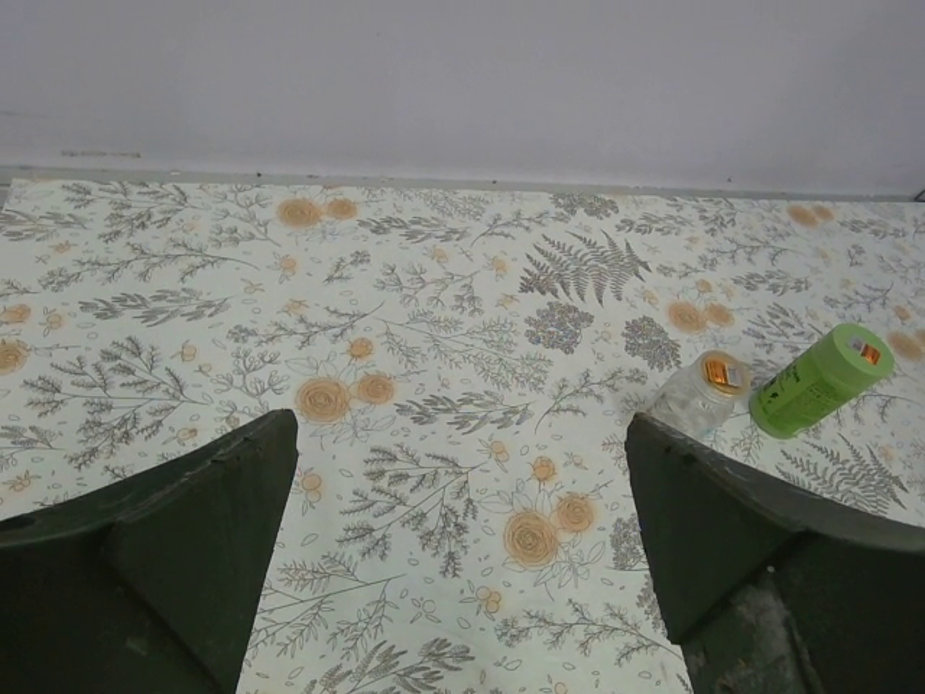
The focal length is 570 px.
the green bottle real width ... 50 millimetres
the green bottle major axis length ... 114 millimetres
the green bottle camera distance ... 412 millimetres
